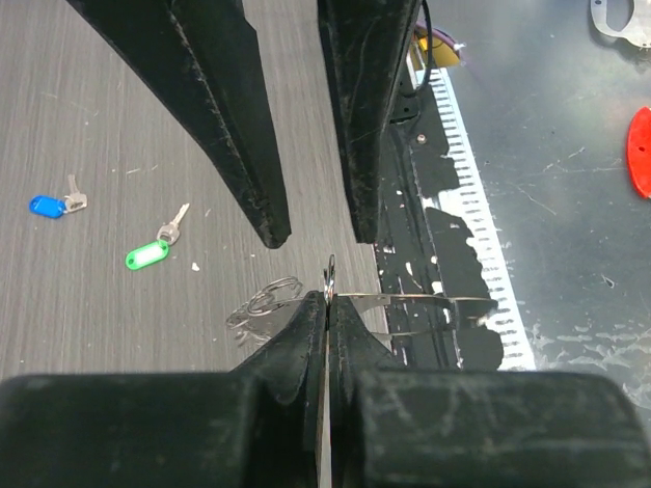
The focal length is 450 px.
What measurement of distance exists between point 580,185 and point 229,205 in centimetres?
38.4

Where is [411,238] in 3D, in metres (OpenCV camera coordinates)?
(0.091, -0.006, 0.472)

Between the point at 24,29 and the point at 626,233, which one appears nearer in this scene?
the point at 626,233

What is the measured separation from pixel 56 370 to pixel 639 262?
0.593m

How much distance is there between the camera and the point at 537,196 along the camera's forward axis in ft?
1.562

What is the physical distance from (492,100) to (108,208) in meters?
0.468

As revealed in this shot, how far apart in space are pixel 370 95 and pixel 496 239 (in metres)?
0.406

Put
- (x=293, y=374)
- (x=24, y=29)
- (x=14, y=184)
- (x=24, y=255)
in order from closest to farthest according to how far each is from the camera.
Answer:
(x=293, y=374) < (x=24, y=255) < (x=14, y=184) < (x=24, y=29)

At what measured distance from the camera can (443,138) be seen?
51.2 cm

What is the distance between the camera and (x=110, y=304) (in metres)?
0.474

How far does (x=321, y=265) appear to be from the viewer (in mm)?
470

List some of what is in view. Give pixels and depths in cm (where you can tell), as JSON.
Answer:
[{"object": "green-tagged key", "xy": [147, 254], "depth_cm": 48.8}, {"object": "keyring", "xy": [411, 301]}, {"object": "blue-tagged key", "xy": [50, 206], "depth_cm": 52.1}]

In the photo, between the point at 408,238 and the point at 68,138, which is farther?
the point at 68,138

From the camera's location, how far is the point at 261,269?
474mm

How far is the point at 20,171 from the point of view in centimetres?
55.2

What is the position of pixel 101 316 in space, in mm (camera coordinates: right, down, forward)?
(-234, 75, 469)

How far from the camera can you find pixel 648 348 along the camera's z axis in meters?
0.407

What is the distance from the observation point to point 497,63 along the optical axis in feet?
1.806
